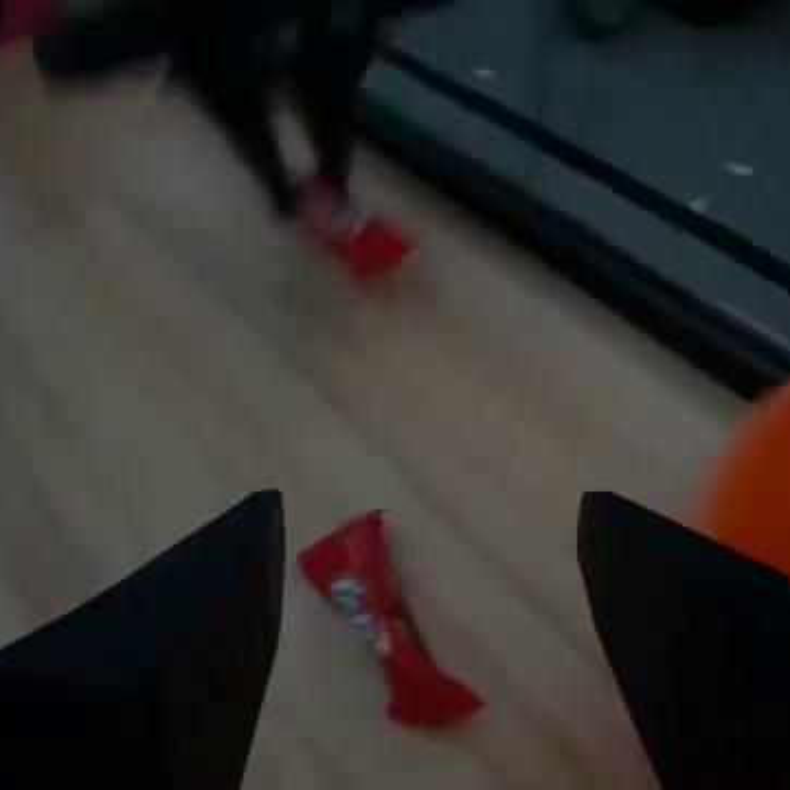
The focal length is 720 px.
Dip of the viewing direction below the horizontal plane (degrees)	54
